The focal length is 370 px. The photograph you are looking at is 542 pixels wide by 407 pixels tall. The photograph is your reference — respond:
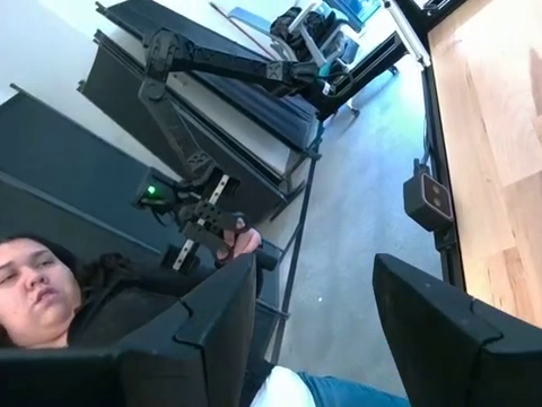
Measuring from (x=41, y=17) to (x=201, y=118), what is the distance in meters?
1.26

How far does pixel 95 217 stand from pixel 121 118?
136.6 centimetres

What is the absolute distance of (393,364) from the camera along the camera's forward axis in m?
1.36

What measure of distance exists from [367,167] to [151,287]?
1.89m

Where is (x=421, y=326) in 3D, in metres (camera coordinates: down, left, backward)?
(0.026, -0.032, -0.075)

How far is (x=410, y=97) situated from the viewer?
7.501ft

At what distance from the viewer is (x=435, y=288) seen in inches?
3.08

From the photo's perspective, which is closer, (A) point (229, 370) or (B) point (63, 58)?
(A) point (229, 370)

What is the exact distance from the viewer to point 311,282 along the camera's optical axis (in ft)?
6.97

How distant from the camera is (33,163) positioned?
1.79 metres

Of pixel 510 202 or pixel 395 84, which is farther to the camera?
pixel 395 84

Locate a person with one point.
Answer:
(42, 288)

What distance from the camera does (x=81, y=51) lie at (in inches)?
109.00

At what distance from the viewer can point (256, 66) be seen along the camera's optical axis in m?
0.74

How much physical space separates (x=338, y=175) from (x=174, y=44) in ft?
6.64

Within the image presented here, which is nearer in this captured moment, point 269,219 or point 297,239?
point 297,239

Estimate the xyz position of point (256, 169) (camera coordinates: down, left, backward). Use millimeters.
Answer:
(-292, 115, -3114)

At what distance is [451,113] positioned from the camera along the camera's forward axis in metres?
0.48
